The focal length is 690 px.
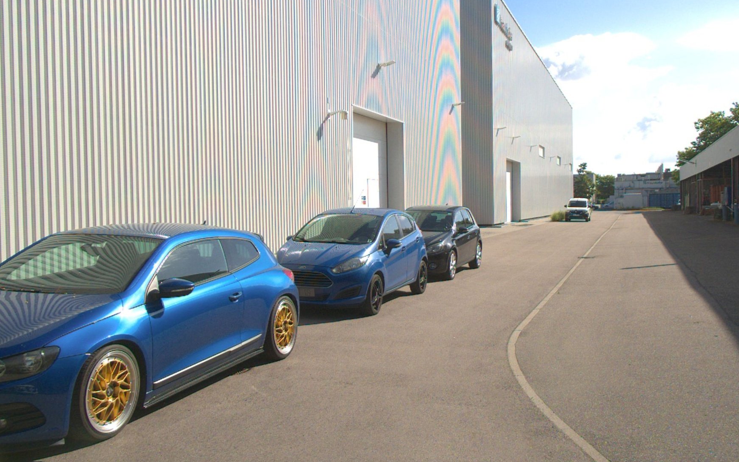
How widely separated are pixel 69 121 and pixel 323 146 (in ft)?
30.5

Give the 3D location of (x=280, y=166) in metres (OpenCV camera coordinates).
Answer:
(-2.20, -1.50, 16.92)

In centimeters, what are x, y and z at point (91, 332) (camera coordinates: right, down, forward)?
(-187, 65, 469)

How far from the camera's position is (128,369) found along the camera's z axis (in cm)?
484

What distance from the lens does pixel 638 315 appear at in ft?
30.0

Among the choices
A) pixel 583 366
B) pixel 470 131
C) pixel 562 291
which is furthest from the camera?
pixel 470 131

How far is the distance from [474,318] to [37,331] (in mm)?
6358

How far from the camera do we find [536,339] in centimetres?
820

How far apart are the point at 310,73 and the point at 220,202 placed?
553cm

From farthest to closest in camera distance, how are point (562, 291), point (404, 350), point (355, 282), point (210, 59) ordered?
1. point (210, 59)
2. point (562, 291)
3. point (355, 282)
4. point (404, 350)

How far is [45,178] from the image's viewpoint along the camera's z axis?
33.6 feet

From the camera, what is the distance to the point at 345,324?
9.10 metres

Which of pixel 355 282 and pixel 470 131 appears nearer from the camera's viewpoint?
pixel 355 282

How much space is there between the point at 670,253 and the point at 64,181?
15.7 meters

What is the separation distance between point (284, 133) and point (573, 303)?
29.5 feet

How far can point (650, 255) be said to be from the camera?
18.9 meters

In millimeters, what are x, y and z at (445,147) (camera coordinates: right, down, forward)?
(3510, -3687, 31764)

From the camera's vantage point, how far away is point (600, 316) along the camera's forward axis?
9.41 metres

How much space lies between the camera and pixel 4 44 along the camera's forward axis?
9581 millimetres

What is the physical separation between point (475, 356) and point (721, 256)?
12570 mm

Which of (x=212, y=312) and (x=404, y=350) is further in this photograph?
(x=404, y=350)

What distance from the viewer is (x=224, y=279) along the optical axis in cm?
615
